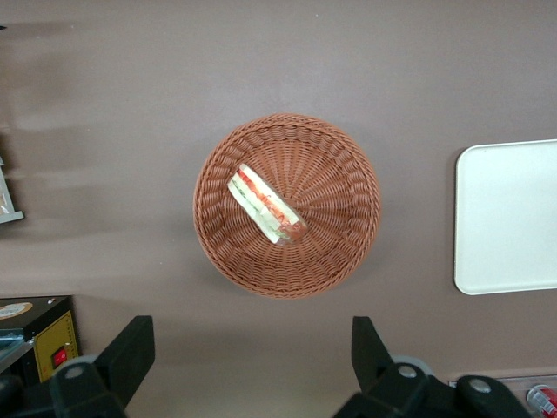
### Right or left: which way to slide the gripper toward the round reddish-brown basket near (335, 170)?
right

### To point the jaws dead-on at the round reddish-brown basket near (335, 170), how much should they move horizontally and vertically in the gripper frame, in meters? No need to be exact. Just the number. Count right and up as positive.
0.10, 0.06

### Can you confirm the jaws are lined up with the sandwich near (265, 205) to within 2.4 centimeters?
Yes

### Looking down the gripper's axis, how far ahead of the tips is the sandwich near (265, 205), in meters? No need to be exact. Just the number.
0.33

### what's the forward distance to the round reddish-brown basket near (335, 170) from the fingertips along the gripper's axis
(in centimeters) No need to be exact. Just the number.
41

